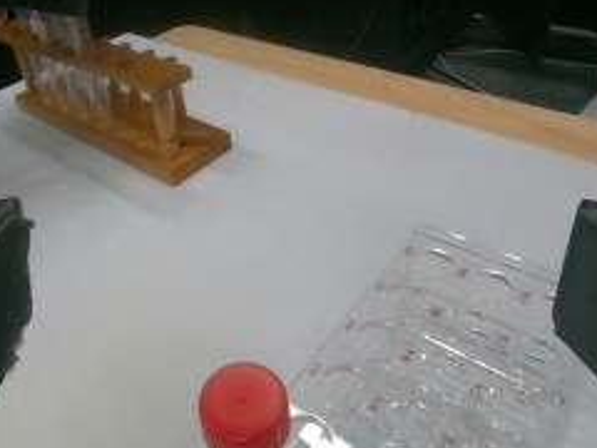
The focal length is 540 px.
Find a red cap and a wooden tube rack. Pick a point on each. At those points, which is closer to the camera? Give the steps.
Red cap: pixel (245, 414), depth ≈ 12.1 cm
Wooden tube rack: pixel (167, 135), depth ≈ 41.1 cm
Depths: 12.1 < 41.1
Closer to the camera: red cap
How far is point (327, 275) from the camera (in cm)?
32.3
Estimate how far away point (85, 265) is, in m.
0.353
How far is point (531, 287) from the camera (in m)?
0.211
